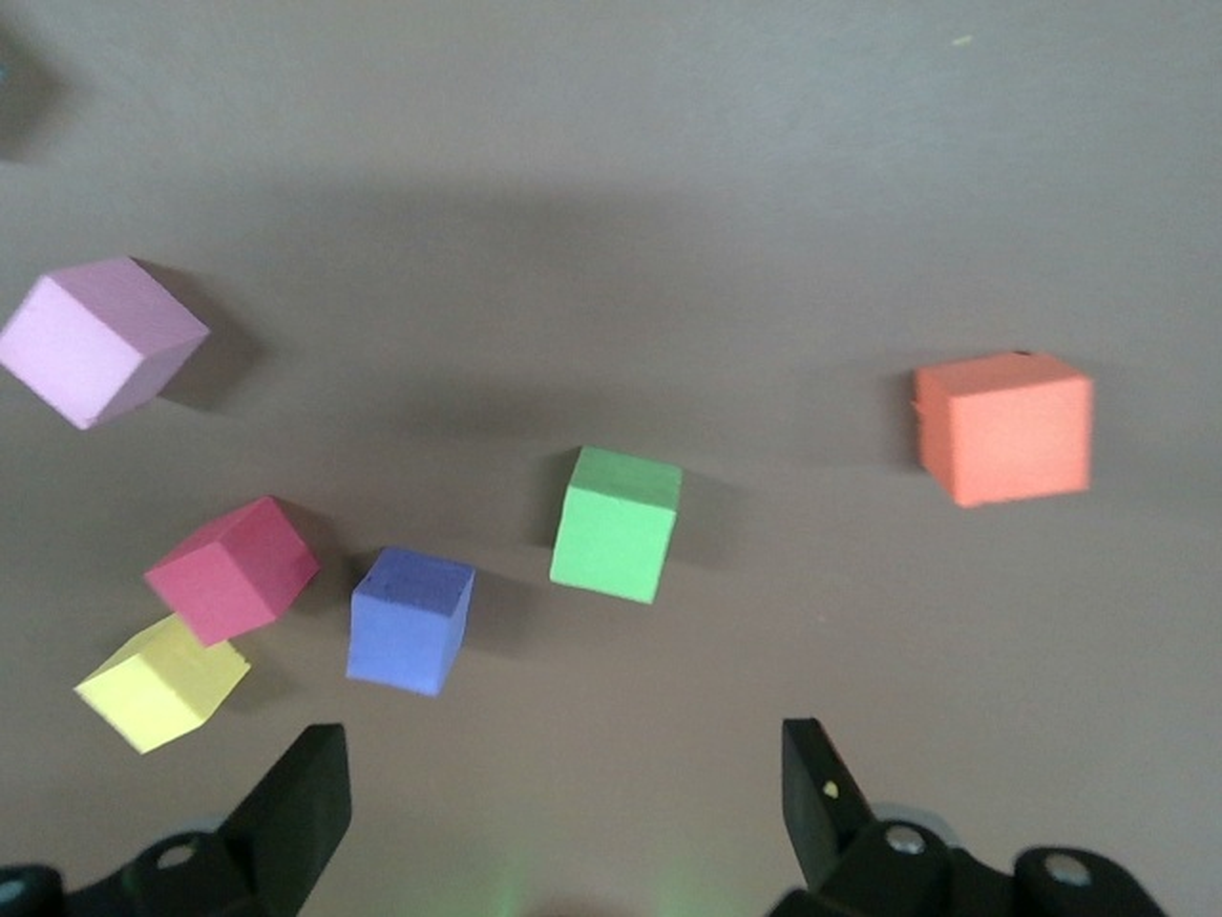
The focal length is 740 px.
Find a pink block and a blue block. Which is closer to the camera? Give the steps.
Pink block: pixel (100, 335), depth: about 37.8 cm
Blue block: pixel (413, 600), depth: about 43.9 cm
Comparison: 37.8 < 43.9
Closer to the camera: pink block
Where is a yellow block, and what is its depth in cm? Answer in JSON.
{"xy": [159, 688], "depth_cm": 47.1}
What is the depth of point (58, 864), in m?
0.639
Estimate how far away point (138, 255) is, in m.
0.421
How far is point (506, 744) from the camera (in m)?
0.539
